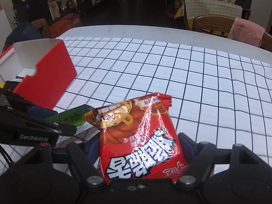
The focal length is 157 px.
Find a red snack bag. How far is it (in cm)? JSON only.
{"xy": [139, 136], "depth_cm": 12.7}
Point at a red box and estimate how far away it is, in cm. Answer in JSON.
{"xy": [46, 77], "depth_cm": 28.7}
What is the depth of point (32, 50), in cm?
37.3
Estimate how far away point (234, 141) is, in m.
0.243
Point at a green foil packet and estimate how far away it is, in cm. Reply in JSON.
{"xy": [71, 116], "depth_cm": 23.2}
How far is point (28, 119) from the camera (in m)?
0.129
